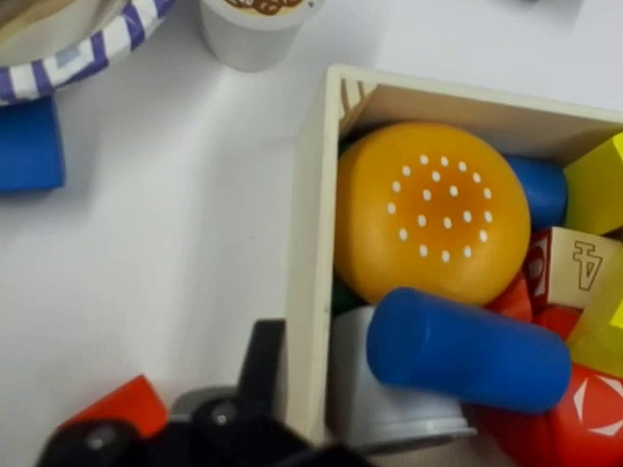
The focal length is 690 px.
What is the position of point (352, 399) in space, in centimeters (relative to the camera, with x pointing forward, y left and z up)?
(22.1, -1.3, -5.4)

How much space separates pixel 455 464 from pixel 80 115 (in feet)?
0.634

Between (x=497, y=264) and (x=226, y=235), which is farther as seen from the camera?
(x=226, y=235)

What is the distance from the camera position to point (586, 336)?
220 millimetres

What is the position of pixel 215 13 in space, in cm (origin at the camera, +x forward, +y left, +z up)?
(24.0, 3.2, 7.5)

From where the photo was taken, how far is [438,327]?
19.1cm

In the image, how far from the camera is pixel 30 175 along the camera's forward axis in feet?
0.789

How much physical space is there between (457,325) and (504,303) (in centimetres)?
4.9

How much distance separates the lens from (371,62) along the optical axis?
0.296 meters

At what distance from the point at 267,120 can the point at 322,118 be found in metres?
0.065

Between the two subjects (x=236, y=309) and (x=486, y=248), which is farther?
(x=236, y=309)

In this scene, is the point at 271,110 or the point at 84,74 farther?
the point at 271,110

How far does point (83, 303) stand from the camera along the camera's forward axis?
9.88 inches

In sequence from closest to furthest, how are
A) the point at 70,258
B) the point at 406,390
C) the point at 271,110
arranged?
the point at 406,390
the point at 70,258
the point at 271,110

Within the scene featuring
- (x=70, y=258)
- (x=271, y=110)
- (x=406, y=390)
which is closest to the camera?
(x=406, y=390)

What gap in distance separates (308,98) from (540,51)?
0.370 ft

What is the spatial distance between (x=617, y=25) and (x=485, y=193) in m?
0.157

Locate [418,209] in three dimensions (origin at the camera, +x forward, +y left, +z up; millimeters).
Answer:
(223, -35, 8)

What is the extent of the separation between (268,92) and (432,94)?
0.266ft

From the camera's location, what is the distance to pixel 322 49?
294 millimetres

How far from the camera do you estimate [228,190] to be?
271 millimetres

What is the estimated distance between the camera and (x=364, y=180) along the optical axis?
228 millimetres

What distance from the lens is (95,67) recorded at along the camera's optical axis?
0.235 m
